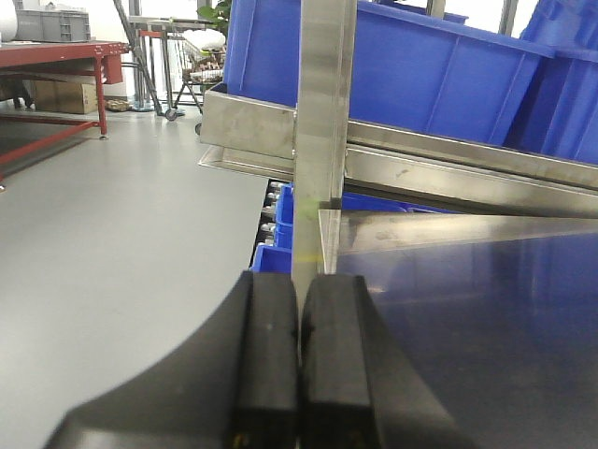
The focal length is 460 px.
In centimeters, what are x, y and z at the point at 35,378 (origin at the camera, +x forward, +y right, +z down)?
(124.2, -67.7, 46.4)

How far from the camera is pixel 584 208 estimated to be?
23.76 inches

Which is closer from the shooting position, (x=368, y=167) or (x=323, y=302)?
(x=323, y=302)

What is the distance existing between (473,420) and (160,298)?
4.864 ft

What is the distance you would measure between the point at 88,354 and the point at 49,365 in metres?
0.10

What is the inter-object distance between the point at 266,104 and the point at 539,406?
44.6 cm

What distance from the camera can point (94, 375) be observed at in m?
1.26

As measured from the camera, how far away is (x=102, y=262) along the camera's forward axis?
1.84 m

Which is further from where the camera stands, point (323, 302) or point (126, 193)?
point (126, 193)

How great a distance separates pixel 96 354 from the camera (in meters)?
1.34

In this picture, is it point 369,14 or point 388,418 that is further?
point 369,14

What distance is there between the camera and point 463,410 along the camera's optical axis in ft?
0.88

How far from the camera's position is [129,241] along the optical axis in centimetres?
203.2

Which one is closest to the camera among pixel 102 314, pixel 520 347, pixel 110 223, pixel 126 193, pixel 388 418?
pixel 388 418

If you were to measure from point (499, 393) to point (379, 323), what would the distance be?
228 millimetres

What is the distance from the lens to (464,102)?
68.5cm

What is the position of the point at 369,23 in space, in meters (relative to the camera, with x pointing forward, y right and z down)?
(0.638, 0.110, -0.248)

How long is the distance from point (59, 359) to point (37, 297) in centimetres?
37.4

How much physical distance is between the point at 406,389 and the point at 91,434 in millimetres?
47

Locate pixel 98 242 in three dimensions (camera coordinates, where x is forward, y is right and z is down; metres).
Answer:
(2.009, -0.824, 0.165)

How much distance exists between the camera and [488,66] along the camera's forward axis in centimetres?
66.3

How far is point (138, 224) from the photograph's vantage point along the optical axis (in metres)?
2.21

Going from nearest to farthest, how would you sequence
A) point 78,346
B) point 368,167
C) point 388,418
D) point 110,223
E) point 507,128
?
point 388,418 → point 368,167 → point 507,128 → point 78,346 → point 110,223
